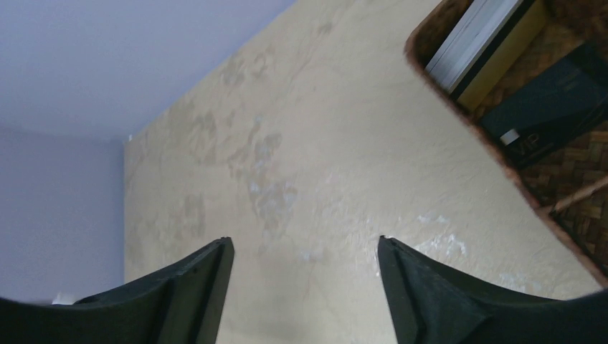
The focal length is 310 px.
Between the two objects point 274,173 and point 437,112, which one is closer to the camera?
point 437,112

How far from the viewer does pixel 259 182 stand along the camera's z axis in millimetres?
461

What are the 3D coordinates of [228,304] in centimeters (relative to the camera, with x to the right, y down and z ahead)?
(-12.3, 19.6, 47.2)

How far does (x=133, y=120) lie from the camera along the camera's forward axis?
74.9cm

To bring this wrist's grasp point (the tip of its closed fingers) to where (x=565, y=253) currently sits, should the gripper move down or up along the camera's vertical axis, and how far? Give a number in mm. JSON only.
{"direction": "down", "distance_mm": 21}

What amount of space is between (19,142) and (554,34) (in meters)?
0.991

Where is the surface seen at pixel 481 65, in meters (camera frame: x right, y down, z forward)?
(0.131, -0.084, 0.234)

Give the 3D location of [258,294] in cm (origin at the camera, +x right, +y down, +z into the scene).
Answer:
(-7.0, 16.5, 43.0)

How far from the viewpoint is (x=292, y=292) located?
15.32 inches

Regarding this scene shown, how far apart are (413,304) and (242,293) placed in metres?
0.395

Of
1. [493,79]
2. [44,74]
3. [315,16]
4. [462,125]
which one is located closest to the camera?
[493,79]

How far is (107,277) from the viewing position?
781 millimetres

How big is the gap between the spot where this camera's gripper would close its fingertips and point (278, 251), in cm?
27.9

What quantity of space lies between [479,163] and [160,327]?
27.1 cm

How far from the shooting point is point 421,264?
10.1cm

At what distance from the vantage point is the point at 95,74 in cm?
56.4

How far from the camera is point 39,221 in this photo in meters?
0.710

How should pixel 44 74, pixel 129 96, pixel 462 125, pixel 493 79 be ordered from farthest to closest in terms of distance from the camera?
pixel 129 96 > pixel 44 74 > pixel 462 125 > pixel 493 79

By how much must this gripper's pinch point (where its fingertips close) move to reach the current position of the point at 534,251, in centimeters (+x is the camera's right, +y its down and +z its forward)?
(17.4, 2.2, 8.9)

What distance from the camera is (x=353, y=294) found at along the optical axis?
13.09 inches

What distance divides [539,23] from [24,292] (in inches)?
38.44

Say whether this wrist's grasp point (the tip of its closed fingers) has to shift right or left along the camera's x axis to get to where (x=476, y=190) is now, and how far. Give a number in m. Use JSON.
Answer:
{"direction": "right", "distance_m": 0.147}

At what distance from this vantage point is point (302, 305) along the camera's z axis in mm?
377

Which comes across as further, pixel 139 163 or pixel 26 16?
pixel 139 163

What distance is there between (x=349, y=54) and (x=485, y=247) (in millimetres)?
257

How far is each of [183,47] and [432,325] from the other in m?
0.560

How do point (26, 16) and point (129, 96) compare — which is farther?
point (129, 96)
